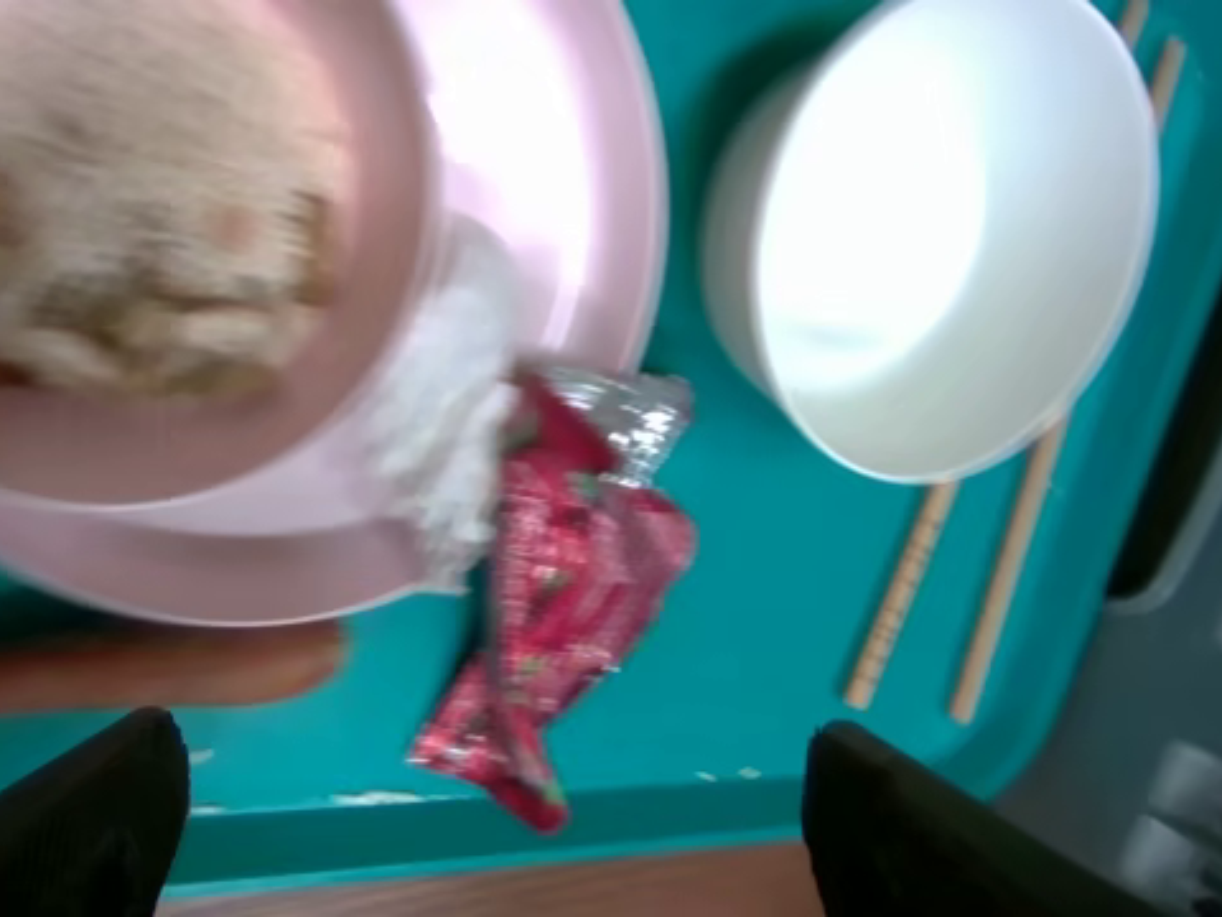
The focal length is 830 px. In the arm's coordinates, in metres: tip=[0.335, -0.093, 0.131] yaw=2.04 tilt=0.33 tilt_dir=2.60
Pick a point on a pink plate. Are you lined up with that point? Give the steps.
Pink plate: at (551, 126)
Going straight down, the gripper lands at: (355, 458)
Gap right in the picture ≈ 0.051 m
Gap up in the picture ≈ 0.082 m
Picture right, in the arm's axes = (cos(yaw), sin(yaw)) = (cos(2.04), sin(2.04)) = (-0.452, 0.892)
Picture up, in the arm's axes = (-sin(yaw), cos(yaw)) = (-0.892, -0.452)
Move = gap right × picture right + gap up × picture up = 0.051 × (-0.452, 0.892) + 0.082 × (-0.892, -0.452) = (-0.096, 0.008) m
New position = tip + move = (0.335, -0.093) + (-0.096, 0.008) = (0.239, -0.085) m
Distance to move = √((-0.096)² + 0.008²) = 0.096 m
Lined up (within 0.02 m)? 0.096 ≥ 0.02, so no
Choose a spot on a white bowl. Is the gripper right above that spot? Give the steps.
White bowl: at (935, 217)
Going straight down, the gripper lands at: (355, 458)
Gap right in the picture ≈ 0.174 m
Gap up in the picture ≈ 0.062 m
Picture right, in the arm's axes = (cos(yaw), sin(yaw)) = (cos(2.04), sin(2.04)) = (-0.452, 0.892)
Picture up, in the arm's axes = (-sin(yaw), cos(yaw)) = (-0.892, -0.452)
Move = gap right × picture right + gap up × picture up = 0.174 × (-0.452, 0.892) + 0.062 × (-0.892, -0.452) = (-0.134, 0.127) m
New position = tip + move = (0.335, -0.093) + (-0.134, 0.127) = (0.201, 0.034) m
Distance to move = √((-0.134)² + 0.127²) = 0.185 m
Lined up (within 0.02 m)? 0.185 ≥ 0.02, so no
